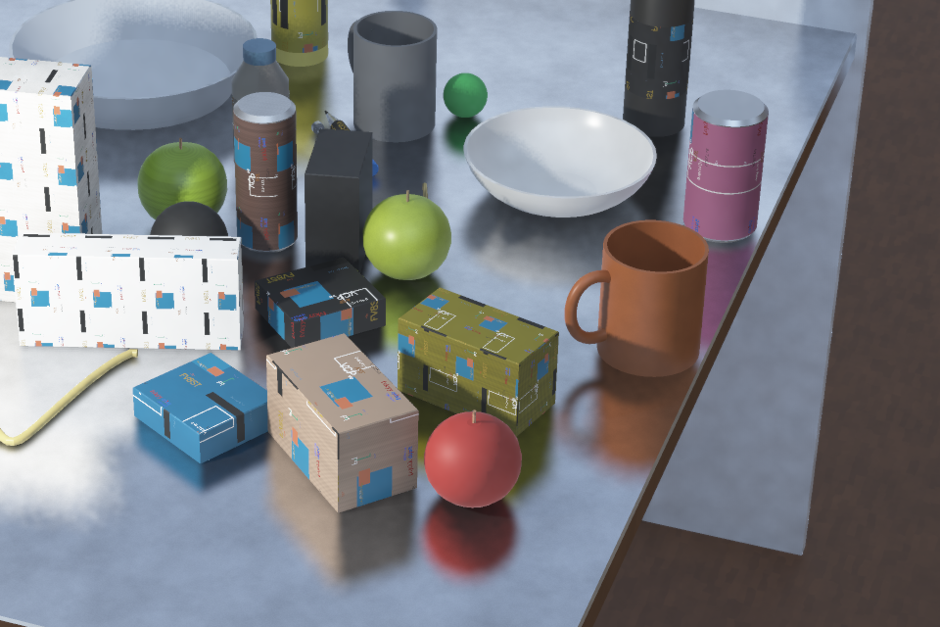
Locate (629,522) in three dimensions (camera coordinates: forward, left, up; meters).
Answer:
(1.786, -0.118, -0.155)

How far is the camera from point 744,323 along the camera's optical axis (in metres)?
2.727

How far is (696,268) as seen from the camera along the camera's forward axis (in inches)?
75.19

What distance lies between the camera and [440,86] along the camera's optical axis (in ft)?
7.798

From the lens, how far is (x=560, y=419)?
189.4 cm

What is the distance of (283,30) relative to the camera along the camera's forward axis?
2.390 meters

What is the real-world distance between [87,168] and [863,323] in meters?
1.586

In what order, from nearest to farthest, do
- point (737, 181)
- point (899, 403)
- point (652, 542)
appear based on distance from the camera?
point (737, 181) → point (652, 542) → point (899, 403)

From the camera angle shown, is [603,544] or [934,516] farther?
[934,516]

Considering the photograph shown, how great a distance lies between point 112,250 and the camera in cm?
192.8

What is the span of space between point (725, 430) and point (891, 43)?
1.441m

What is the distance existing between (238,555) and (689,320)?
430 millimetres

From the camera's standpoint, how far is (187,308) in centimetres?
194.4

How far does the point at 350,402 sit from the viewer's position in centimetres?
178.0

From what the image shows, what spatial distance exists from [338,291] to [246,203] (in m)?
0.138

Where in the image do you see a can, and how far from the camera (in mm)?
(265, 171), 2051 mm

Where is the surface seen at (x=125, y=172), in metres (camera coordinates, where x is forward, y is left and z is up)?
(2.213, 0.316, 0.129)
